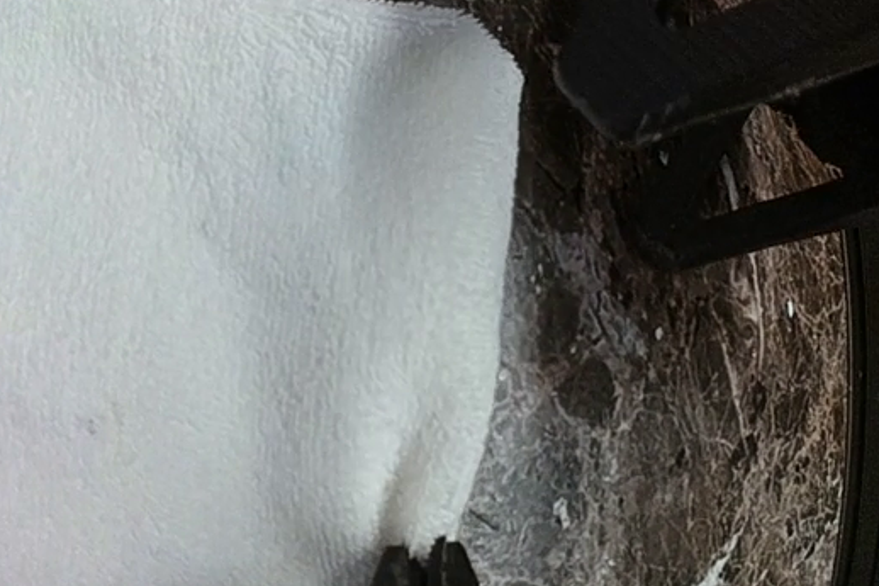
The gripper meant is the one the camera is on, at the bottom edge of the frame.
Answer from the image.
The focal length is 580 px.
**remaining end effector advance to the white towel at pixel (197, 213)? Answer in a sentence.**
I'd say 1.0 inches.

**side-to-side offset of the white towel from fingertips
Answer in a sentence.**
I'd say 1.5 inches left.

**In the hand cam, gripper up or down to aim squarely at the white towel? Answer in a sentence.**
Head up to aim at the white towel.

